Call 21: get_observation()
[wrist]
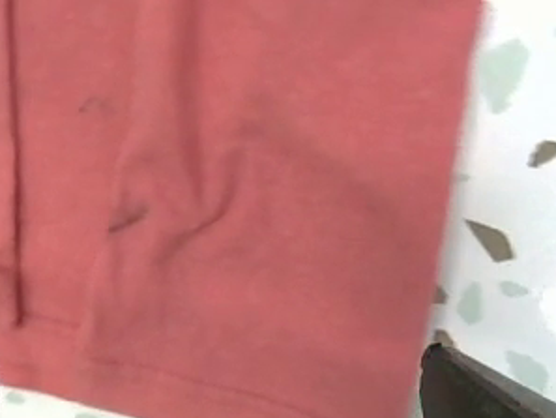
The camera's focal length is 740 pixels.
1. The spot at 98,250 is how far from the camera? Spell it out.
Two hundred seventy-one millimetres.
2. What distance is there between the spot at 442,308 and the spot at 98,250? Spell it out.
One hundred twenty-five millimetres.
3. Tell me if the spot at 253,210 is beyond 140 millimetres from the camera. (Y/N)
Y.
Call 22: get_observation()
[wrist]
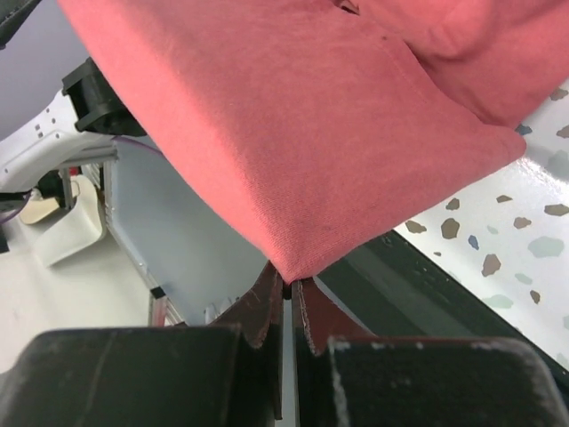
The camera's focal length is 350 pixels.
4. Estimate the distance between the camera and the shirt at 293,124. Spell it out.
One hundred fifty-six millimetres.
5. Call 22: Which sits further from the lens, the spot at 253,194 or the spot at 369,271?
The spot at 369,271.
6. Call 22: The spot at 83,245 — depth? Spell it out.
Two thousand nine hundred sixty-eight millimetres.
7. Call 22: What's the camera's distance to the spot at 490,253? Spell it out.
Two hundred sixty-eight millimetres.
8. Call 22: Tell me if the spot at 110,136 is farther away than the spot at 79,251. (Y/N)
N.
